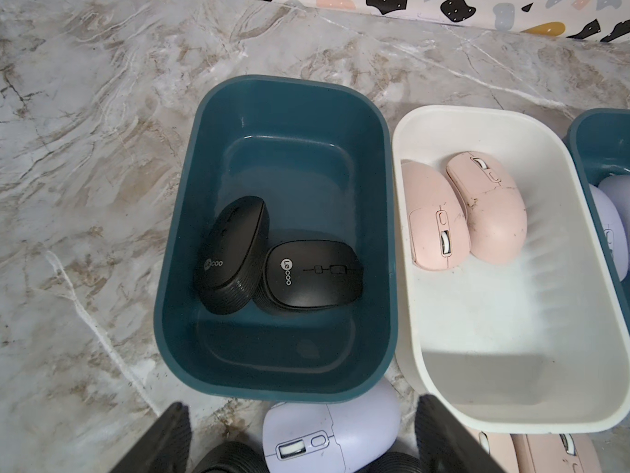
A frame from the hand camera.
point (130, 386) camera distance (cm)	23.6
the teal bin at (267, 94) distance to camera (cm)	28.2
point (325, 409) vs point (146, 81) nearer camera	point (325, 409)
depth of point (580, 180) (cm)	27.8
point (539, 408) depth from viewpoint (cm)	25.0
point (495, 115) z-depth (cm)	29.6
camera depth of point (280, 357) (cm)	25.3
